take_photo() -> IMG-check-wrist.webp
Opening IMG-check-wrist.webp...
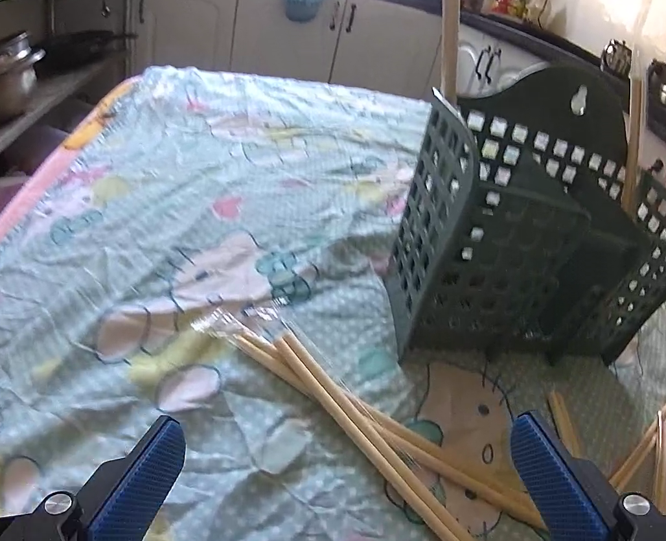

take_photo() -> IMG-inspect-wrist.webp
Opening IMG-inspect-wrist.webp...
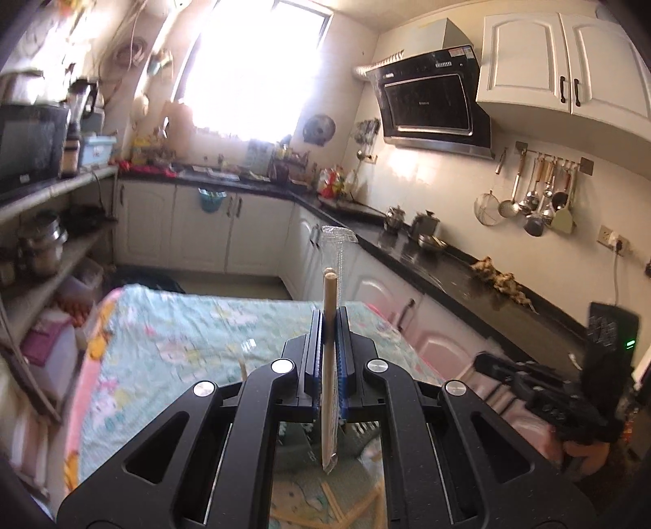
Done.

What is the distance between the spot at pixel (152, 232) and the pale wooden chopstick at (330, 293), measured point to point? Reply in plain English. I'd say 1696mm.
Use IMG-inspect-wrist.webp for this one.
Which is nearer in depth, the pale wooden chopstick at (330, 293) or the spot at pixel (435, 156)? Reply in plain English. The pale wooden chopstick at (330, 293), by the look of it.
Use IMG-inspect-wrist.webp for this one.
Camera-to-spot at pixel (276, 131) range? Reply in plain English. 1982mm from the camera.
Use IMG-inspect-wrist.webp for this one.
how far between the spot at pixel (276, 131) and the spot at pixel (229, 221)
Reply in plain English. About 995mm.
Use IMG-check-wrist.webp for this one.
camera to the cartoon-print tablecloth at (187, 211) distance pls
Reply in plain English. Somewhere near 267mm.
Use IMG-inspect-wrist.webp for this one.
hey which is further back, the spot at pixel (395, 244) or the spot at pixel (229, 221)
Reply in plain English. I think the spot at pixel (229, 221).
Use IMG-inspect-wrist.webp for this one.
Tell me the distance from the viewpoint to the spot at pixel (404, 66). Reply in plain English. The camera is 1078mm from the spot at pixel (404, 66).
